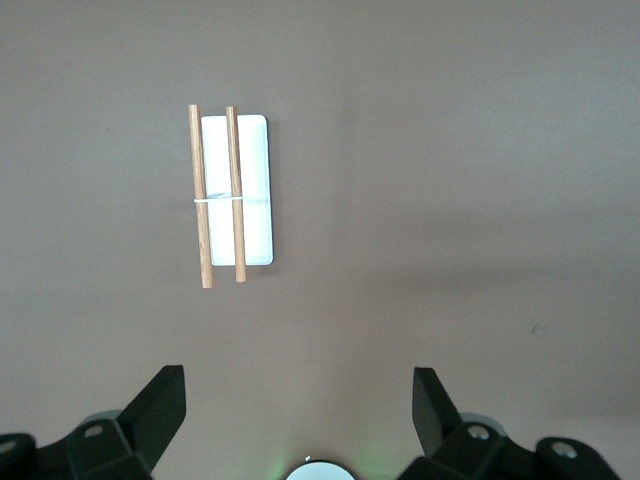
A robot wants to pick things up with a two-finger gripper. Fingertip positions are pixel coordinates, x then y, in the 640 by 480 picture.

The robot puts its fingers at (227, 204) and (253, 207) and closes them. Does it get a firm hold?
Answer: Yes

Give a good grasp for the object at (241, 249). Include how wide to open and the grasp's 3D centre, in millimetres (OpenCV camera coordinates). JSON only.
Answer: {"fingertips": [[228, 197], [252, 197]], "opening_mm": 35, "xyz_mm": [-121, -69, 572]}

